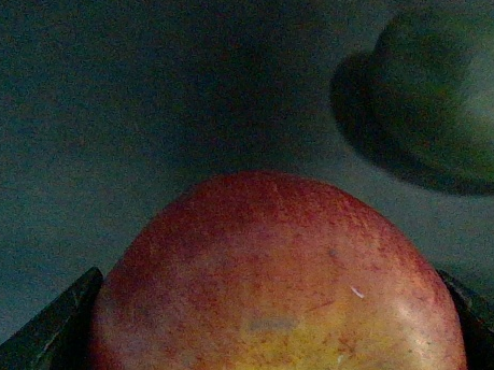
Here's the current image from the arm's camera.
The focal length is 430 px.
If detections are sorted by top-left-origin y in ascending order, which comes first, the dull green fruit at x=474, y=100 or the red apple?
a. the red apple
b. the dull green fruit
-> b
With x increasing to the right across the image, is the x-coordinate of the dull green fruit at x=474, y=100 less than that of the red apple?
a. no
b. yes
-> a
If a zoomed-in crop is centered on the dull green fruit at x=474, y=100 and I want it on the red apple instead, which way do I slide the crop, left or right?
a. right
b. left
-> b
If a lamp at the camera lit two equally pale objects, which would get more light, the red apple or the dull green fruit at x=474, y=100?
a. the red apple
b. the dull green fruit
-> a
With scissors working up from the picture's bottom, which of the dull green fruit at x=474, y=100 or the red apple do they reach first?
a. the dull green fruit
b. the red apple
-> b
